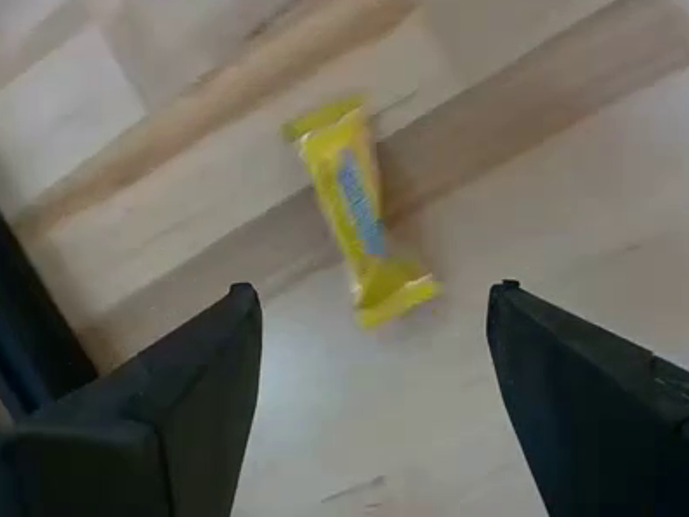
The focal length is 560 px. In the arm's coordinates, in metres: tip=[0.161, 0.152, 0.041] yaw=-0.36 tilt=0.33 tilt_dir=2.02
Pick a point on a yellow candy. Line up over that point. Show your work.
Yellow candy: pixel (358, 212)
Where the gripper would land: (405, 259)
Offset right in the picture ≈ -0.012 m
Offset up in the picture ≈ 0.014 m
Picture right, in the arm's axes = (cos(yaw), sin(yaw)) = (cos(-0.36), sin(-0.36)) = (0.936, -0.352)
Picture up, in the arm's axes = (-sin(yaw), cos(yaw)) = (0.352, 0.936)
Move = offset right × picture right + offset up × picture up = -0.012 × (0.936, -0.352) + 0.014 × (0.352, 0.936) = (-0.006, 0.017) m
Goal = tip + move = (0.161, 0.152) + (-0.006, 0.017) = (0.155, 0.169) m
Distance to move = √((-0.006)² + 0.017²) = 0.018 m
Lined up to begin with (within 0.02 m)? 0.018 < 0.02, so yes
